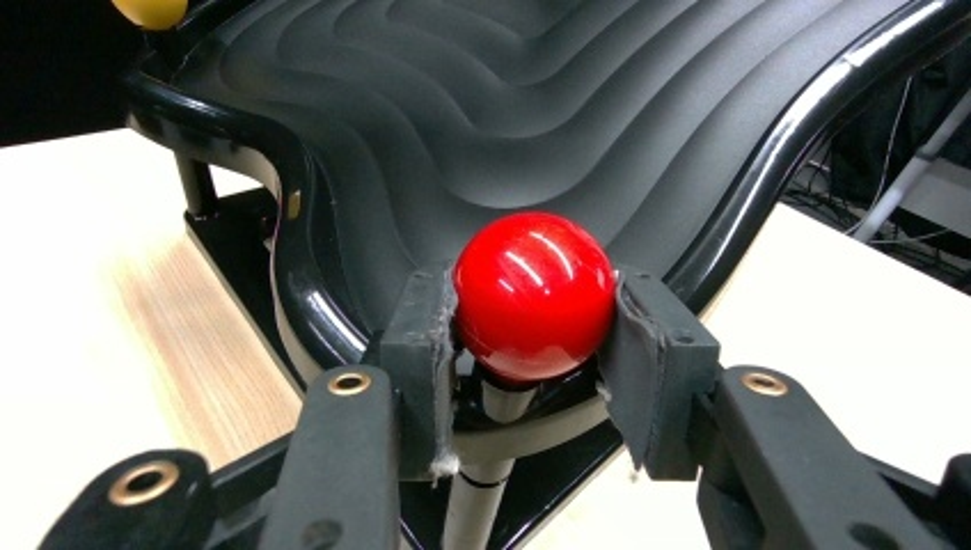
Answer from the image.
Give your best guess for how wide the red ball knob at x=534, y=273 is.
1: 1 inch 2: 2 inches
1

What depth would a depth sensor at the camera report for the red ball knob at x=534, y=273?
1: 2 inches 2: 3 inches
2

